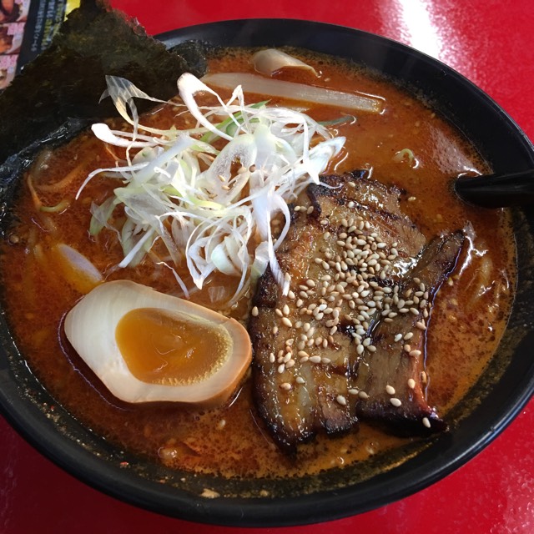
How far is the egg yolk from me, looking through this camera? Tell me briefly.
Around 22.5 cm.
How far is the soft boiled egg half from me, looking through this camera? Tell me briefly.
Around 22.5 cm.
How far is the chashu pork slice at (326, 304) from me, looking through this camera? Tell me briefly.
Around 23.3 cm.
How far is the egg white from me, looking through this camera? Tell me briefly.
Around 22.4 cm.
